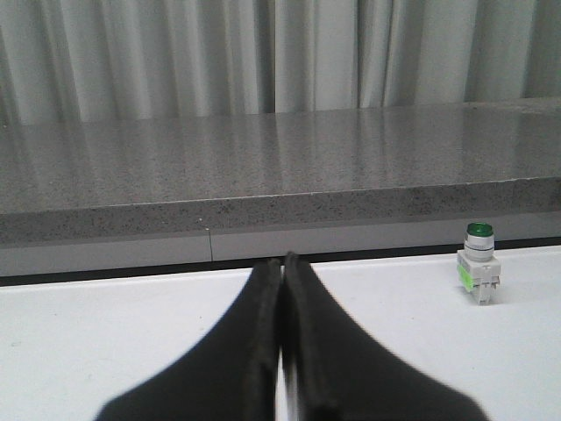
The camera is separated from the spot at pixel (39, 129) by 105 centimeters.
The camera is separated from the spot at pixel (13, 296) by 51 centimeters.
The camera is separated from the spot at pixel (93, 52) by 107 centimeters.
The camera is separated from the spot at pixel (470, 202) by 53 centimeters.
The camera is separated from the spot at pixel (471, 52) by 113 centimeters.
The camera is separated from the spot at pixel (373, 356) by 7 centimeters.
